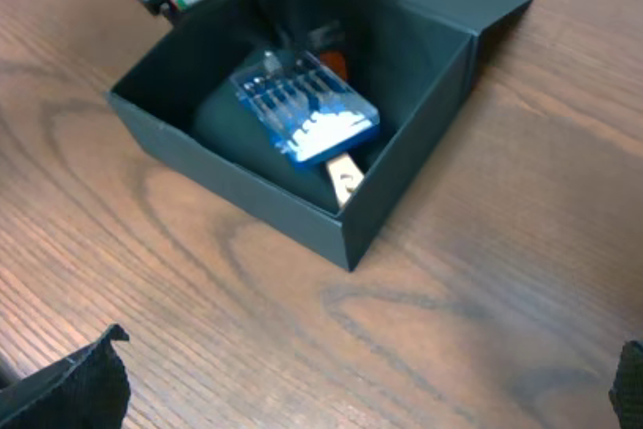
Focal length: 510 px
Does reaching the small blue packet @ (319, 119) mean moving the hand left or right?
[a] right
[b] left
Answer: b
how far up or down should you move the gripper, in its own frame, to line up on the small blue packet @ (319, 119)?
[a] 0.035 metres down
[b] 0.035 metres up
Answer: a
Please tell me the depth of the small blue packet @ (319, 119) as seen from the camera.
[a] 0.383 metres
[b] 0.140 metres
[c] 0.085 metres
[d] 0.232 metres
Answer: a
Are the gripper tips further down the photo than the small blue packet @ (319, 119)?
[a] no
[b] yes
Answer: b
